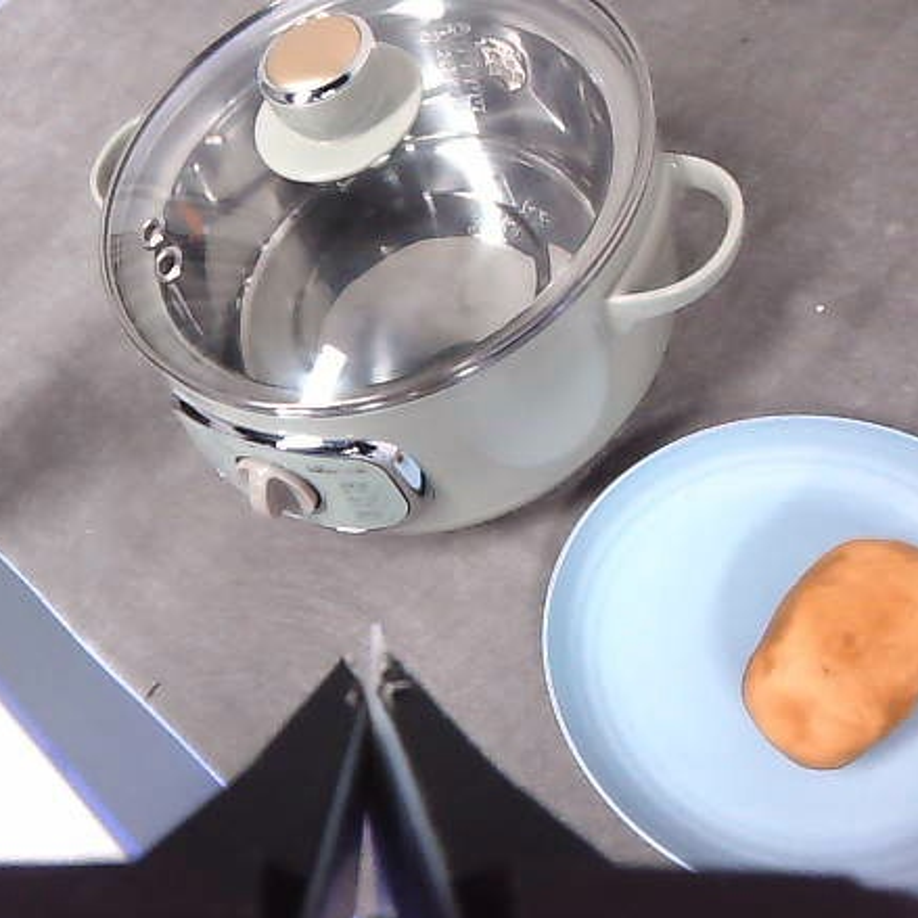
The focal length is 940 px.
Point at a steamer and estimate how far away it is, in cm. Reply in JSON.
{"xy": [563, 398], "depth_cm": 38.0}
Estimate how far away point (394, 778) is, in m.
0.099
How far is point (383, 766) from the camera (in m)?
0.104
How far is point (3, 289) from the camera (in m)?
0.638
